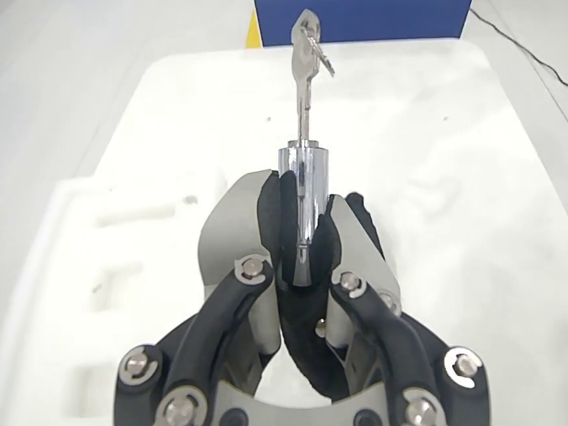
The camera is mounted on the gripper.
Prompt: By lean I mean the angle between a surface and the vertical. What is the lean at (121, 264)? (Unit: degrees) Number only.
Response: 87

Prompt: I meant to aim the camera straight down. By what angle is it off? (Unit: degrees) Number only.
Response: 34

